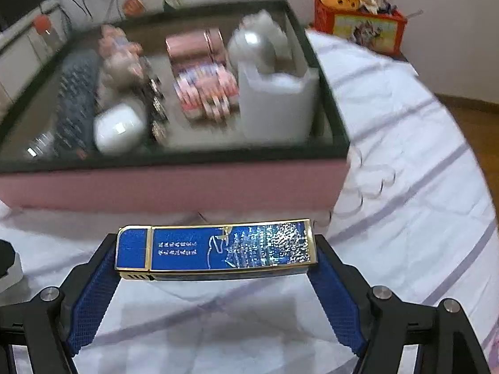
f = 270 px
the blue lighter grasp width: 2.1 cm
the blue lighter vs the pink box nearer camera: the blue lighter
